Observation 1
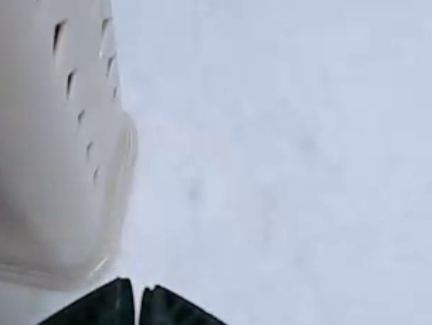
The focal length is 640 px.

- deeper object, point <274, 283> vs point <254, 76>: Point <254, 76>
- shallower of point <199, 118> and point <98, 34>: Point <98, 34>
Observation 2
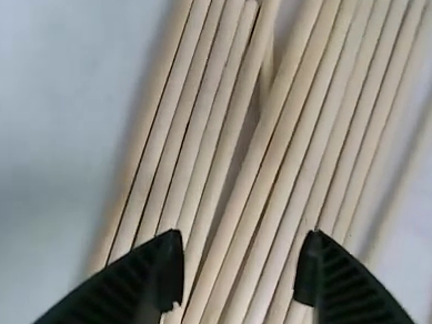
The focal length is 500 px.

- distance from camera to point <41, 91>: 16.9 cm
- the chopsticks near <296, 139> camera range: 17.9 cm
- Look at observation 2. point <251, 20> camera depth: 18.1 cm
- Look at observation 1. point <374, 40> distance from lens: 25.9 cm
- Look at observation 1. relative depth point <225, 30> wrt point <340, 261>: 3.7 cm
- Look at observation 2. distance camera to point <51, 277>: 16.9 cm
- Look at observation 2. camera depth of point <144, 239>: 17.1 cm
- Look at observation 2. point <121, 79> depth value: 17.3 cm
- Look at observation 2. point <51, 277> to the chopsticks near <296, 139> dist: 9.7 cm
